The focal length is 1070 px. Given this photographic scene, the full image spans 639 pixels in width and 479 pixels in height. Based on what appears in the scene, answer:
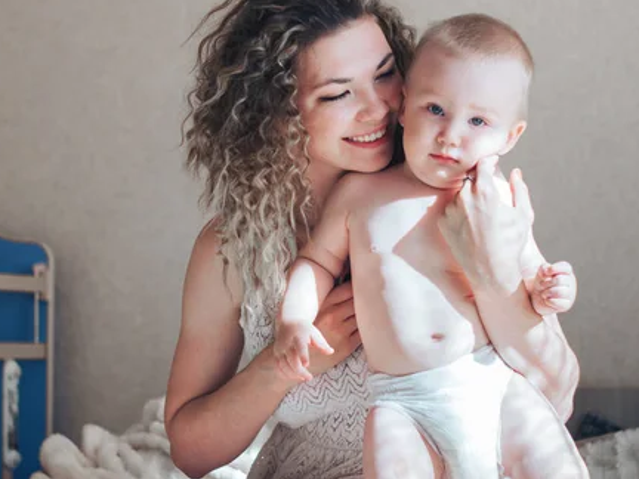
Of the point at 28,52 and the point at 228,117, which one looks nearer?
the point at 228,117

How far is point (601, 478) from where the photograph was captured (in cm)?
163

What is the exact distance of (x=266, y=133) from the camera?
1.20 meters

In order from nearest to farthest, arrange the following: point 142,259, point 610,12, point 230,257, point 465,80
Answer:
point 465,80 < point 230,257 < point 610,12 < point 142,259

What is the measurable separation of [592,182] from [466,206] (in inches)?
43.5

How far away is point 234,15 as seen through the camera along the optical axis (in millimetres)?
1260

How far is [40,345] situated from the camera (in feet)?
7.81

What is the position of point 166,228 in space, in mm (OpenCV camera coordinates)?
(-347, -25, 2427)

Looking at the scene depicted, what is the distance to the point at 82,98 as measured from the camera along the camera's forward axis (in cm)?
248

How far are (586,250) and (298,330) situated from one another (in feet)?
3.98

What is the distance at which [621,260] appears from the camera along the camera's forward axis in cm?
209

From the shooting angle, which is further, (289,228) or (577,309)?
(577,309)

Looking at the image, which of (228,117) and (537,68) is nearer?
(228,117)

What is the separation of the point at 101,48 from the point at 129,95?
0.13 metres

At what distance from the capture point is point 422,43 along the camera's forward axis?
1.11 meters

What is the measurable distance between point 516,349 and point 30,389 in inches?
62.7

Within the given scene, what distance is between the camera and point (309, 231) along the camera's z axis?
1215 mm

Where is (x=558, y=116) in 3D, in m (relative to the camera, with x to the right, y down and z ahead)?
(0.47, -0.24, 2.11)

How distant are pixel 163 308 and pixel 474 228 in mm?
1484

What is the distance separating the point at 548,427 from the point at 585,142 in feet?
3.79

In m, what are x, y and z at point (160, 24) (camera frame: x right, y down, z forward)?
(-0.36, -0.49, 2.42)

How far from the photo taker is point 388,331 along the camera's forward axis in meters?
1.07

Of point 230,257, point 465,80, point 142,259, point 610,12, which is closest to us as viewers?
point 465,80
